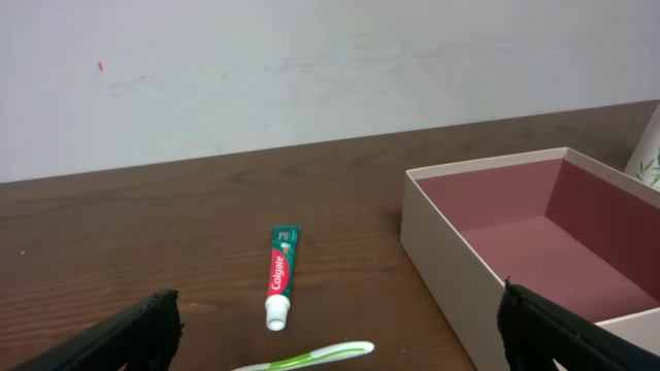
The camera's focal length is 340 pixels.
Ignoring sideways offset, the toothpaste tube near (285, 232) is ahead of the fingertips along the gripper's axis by 9.8 inches.
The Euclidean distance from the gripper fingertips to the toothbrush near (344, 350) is 7.5 inches.
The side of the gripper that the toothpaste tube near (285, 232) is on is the left.
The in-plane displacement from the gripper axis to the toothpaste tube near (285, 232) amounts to 2.2 inches left and 5.7 inches down.
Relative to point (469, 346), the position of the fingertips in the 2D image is higher.
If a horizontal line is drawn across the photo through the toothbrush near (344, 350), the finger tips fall above it.
